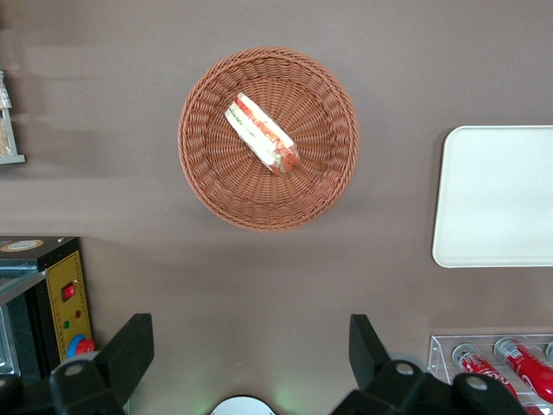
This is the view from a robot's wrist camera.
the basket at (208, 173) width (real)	29 centimetres
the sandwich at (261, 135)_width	5 centimetres
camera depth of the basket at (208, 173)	59 centimetres
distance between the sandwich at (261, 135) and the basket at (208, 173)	14 centimetres
